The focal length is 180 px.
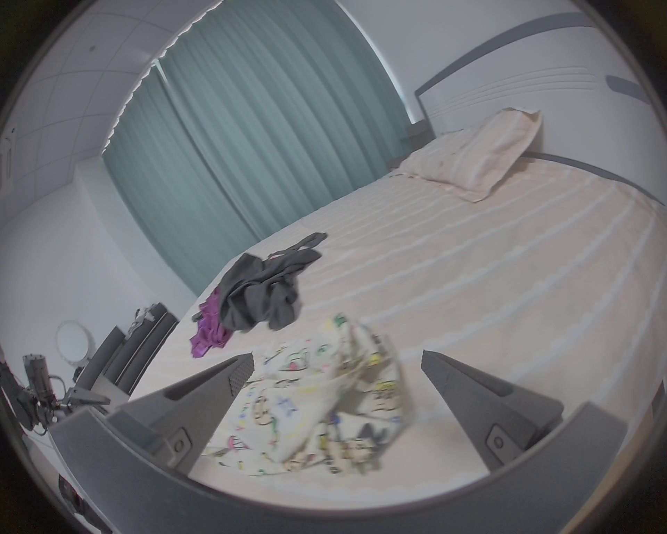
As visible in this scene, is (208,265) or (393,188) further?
(208,265)

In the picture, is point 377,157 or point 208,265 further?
point 208,265

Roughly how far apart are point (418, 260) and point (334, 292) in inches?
7.25

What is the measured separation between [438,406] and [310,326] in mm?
249

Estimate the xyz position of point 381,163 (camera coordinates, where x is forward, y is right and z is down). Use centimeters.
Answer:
(141.1, 42.0, -90.7)

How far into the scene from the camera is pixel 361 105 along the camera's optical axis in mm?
1142

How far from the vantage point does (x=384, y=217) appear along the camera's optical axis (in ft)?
1.84

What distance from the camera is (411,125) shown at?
1125 mm

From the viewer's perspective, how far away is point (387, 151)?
1.36 meters

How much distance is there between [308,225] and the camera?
3.348 ft

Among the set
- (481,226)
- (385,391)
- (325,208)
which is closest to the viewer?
(385,391)

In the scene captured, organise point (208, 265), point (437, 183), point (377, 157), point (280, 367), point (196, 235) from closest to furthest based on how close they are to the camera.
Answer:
point (280, 367) → point (437, 183) → point (377, 157) → point (196, 235) → point (208, 265)

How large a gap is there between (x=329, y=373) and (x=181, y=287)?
9.358 ft

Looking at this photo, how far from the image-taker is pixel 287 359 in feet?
0.77

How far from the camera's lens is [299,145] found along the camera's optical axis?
130.6 cm

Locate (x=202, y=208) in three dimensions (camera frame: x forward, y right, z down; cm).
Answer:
(159.0, -137.3, -61.5)

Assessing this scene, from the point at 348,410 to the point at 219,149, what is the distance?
1.97 meters

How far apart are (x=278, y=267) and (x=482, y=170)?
646 mm

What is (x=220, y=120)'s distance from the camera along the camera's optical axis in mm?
1142

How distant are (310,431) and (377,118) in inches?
70.89

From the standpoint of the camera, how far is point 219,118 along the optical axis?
1129mm

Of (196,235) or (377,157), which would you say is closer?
(377,157)

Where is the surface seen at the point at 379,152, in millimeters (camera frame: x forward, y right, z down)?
(1364, 398, -982)
